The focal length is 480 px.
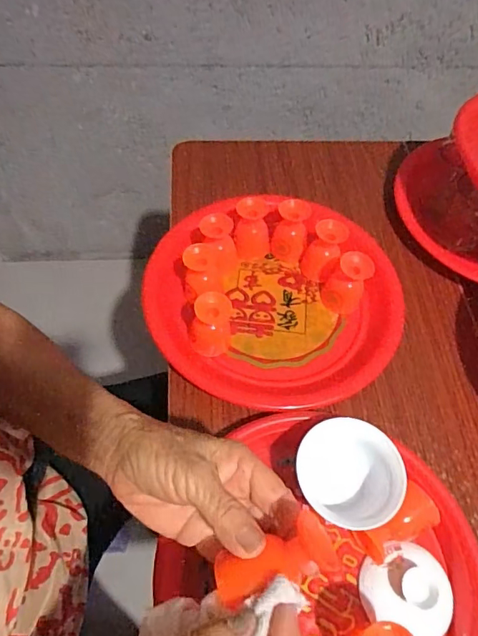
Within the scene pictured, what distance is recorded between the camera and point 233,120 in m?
0.92

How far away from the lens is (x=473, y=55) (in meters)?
0.84

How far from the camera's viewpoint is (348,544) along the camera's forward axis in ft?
1.26

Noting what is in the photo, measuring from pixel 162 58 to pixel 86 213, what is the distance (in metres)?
0.40

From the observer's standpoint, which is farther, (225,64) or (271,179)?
(225,64)

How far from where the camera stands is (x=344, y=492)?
15.55 inches

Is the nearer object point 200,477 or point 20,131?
point 200,477

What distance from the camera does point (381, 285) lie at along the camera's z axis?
1.649 feet

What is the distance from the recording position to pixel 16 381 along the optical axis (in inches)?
13.71

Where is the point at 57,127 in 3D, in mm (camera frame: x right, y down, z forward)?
(-340, -358, 896)

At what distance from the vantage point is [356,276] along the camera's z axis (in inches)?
18.45

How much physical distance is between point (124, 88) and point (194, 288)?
1.748 feet

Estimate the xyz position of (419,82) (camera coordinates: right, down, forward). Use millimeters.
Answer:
(332, -433, 876)

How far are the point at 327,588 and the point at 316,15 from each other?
31.64 inches

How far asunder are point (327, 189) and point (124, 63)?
0.43m

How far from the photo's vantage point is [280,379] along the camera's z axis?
0.46 m

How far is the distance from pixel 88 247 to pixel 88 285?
4.36 inches

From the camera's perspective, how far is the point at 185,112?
89.8 centimetres

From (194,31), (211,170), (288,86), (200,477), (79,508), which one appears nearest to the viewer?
(200,477)

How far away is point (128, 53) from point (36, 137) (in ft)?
0.83

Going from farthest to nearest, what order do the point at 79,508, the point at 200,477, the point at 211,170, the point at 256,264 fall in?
1. the point at 211,170
2. the point at 256,264
3. the point at 79,508
4. the point at 200,477

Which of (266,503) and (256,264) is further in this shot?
(256,264)

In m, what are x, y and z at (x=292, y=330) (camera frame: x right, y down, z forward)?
(0.055, 0.013, 0.488)
